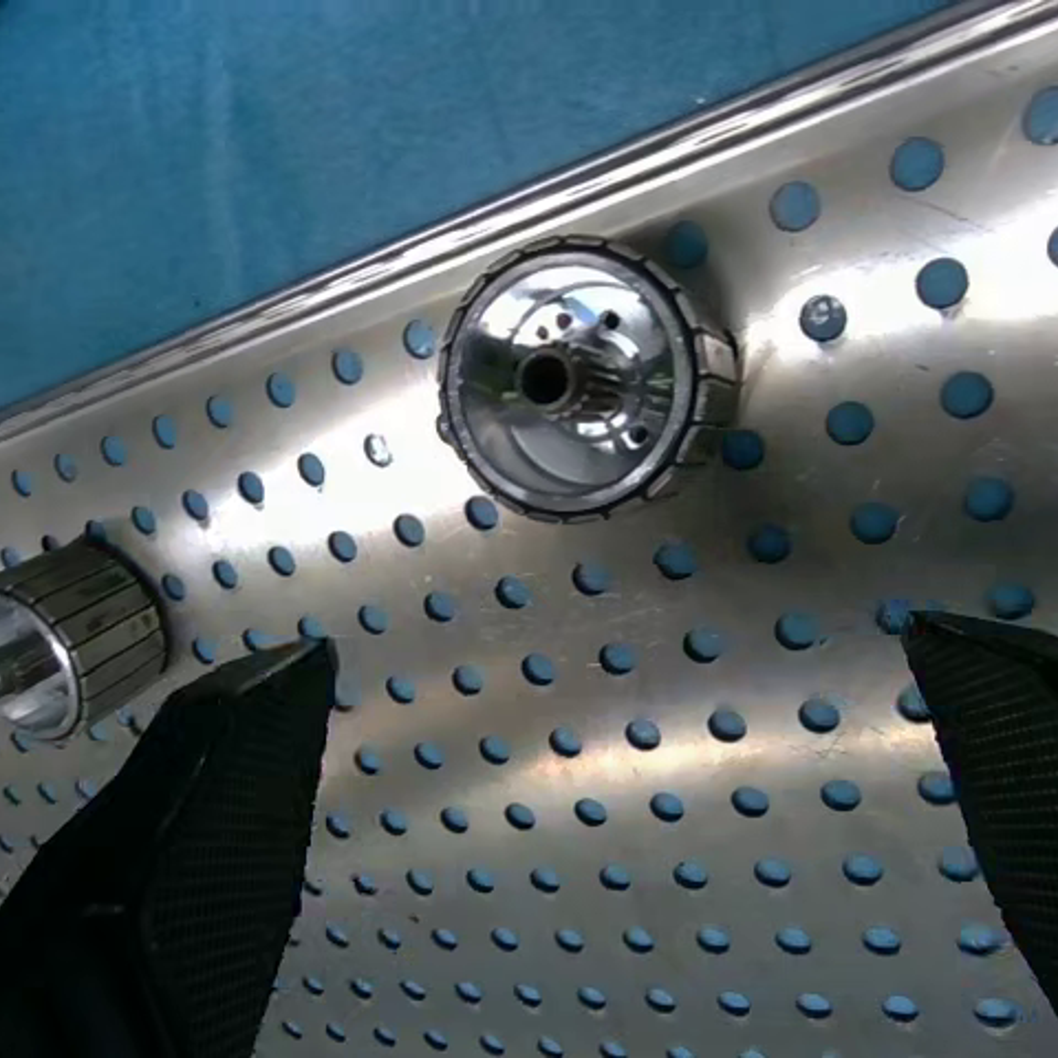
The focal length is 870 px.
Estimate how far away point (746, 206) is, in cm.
14.1
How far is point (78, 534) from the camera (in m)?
0.223
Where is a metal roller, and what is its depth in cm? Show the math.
Pixel: (576, 391)
Edge pixels: (475, 477), (670, 282)
Size in the image = sqrt((670 - 475)**2 + (477 - 282)**2) = 276 px
True size ~ 4.7 cm
Depth = focal length * true size / size in the image = 870 * 4.7 / 276 = 14.8 cm
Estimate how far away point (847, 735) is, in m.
0.161
